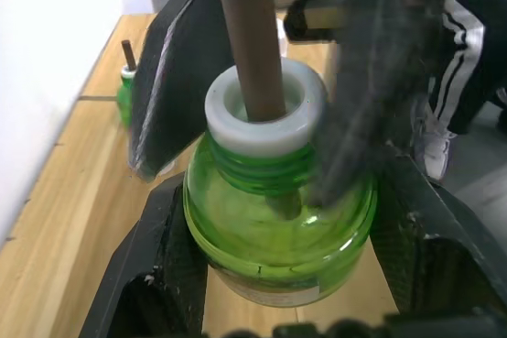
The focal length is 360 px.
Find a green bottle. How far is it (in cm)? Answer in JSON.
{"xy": [278, 258], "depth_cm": 6.8}
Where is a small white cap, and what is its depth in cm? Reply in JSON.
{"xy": [278, 137], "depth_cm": 6.0}
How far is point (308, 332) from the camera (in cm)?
5.8
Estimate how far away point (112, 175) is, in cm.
31.8
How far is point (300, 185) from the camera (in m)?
0.07
